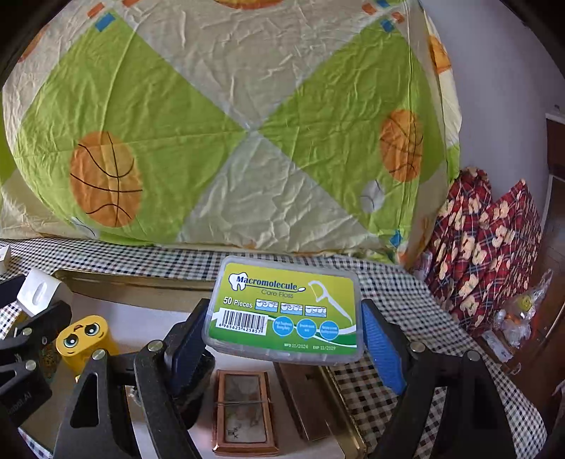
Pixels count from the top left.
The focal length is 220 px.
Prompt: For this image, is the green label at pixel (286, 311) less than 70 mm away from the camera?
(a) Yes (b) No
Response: (b)

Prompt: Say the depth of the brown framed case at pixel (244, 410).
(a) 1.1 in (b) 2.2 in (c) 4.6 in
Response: (c)

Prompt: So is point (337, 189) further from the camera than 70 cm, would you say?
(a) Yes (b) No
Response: (b)

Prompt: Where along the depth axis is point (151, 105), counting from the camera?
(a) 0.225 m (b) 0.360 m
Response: (a)

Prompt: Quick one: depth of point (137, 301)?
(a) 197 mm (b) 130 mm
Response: (a)

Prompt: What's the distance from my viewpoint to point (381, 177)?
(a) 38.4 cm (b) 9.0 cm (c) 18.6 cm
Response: (a)

